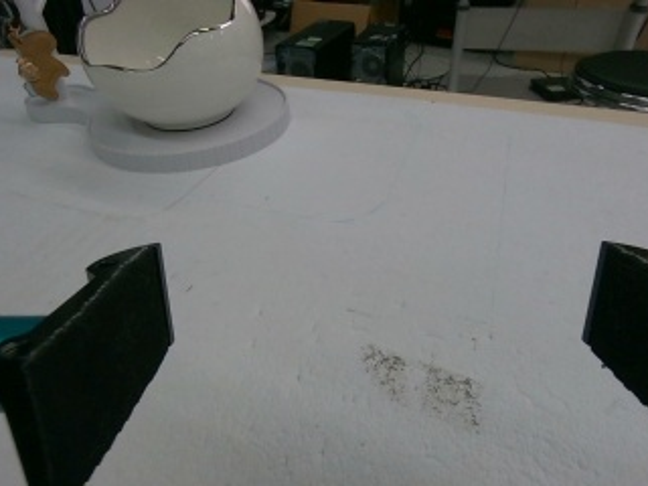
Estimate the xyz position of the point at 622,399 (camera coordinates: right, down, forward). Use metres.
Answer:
(0.118, 0.062, 0.172)

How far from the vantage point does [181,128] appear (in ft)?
1.115

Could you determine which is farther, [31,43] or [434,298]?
[31,43]

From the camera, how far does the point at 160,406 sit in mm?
179

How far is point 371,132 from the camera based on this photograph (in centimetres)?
36.1

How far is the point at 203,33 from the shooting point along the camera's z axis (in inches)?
11.34

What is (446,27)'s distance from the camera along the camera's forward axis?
7.874 ft

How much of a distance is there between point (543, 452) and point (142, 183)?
286mm

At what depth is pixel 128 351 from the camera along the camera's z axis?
0.075 metres

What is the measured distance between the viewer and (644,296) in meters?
0.075

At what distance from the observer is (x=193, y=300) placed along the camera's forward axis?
0.735 feet

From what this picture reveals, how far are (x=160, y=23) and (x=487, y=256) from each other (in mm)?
324

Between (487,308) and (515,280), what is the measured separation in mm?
27

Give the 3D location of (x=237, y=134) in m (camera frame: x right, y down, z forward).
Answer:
(-0.065, -0.082, 0.335)

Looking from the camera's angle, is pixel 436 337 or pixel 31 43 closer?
pixel 436 337

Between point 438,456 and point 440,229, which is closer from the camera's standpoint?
point 438,456

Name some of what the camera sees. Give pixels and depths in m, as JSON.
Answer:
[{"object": "white egg-shaped bowl", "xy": [171, 61], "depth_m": 0.288}]

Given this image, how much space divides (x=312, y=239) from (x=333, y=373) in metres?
0.091
